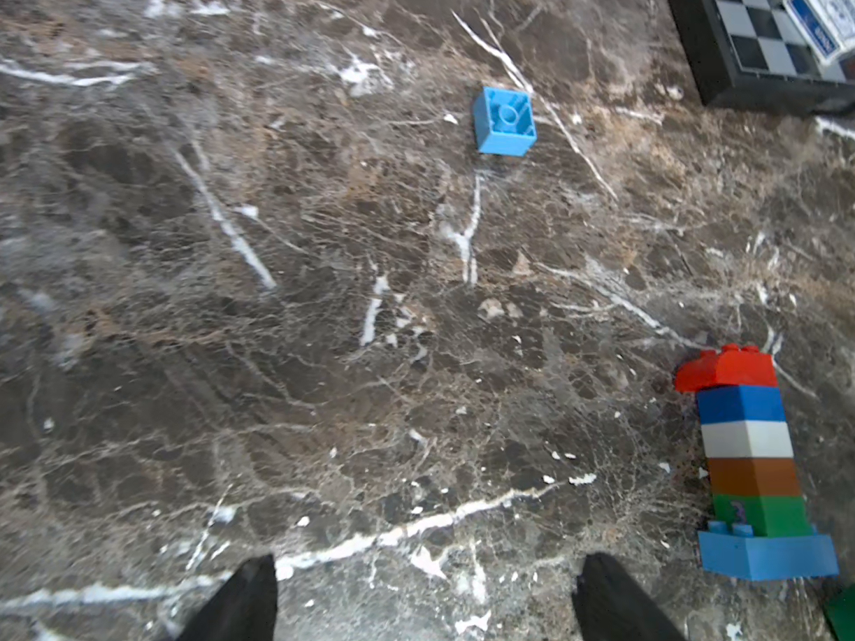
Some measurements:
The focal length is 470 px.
> If you widened the canvas to add room next to the blue lego brick located at [504, 118] on the side away from the light blue brick located at [751, 558], which edge would you extend, right or left?
left
> A horizontal line sweeps up the photo from the bottom edge. Which of the blue lego brick located at [504, 118] or the light blue brick located at [751, 558] does it touch first?
the light blue brick
> Which way, leftward or rightward in the camera's view, must the light blue brick located at [751, 558] be slid to knock into the blue lego brick located at [504, 118]?
leftward
